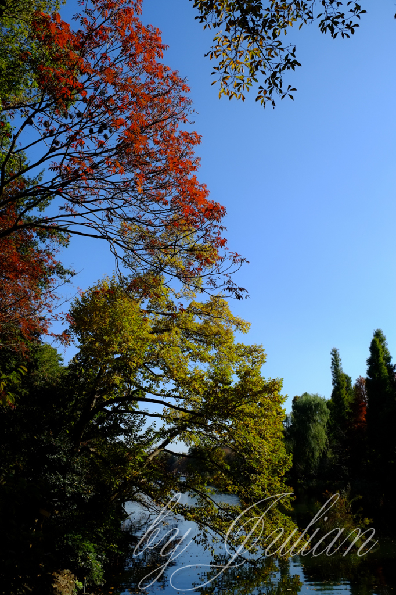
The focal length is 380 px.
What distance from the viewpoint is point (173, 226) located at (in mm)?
5555

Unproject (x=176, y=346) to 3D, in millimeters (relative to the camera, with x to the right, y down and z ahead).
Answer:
(-563, 1302, 10219)

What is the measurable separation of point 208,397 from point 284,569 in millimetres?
6064

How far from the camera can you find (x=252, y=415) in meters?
9.16

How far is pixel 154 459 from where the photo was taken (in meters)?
11.8

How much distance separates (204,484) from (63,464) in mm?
3611

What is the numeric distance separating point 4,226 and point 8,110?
2.28 meters

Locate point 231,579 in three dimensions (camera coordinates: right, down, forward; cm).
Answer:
(88, 741, 1012)

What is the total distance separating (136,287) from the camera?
8039mm

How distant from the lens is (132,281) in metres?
8.11

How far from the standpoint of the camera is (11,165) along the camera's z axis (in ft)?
25.3

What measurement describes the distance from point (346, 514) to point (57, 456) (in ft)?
33.5

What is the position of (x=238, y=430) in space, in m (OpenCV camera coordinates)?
(0.97, 3.15, 9.10)

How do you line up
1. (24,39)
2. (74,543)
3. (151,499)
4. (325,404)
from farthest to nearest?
(325,404)
(151,499)
(74,543)
(24,39)

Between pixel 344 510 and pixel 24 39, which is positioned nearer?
pixel 24 39

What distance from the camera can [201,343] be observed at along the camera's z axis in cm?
1111

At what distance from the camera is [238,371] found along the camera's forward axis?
984cm

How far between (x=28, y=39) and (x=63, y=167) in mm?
2786

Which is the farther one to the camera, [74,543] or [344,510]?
[344,510]

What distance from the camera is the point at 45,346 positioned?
1220cm

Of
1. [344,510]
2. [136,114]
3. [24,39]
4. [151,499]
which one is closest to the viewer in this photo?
[136,114]

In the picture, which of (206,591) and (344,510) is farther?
(344,510)

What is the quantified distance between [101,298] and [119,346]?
1316 millimetres
